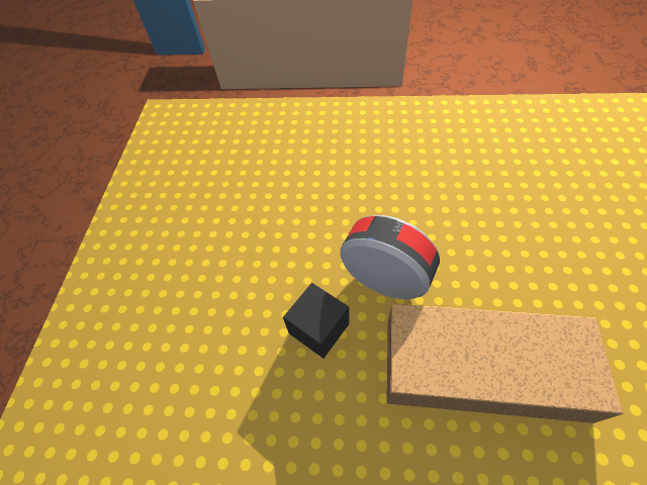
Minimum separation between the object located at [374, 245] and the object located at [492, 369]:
1.3 centimeters
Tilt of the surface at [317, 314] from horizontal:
0°
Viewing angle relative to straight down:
33°
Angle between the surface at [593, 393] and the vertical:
90°
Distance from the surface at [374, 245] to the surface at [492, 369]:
13.0 centimeters
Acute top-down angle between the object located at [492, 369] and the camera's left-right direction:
6°
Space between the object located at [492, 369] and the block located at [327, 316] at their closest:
3.6 centimeters
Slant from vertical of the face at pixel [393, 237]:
86°
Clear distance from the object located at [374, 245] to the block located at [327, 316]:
3.5 centimeters
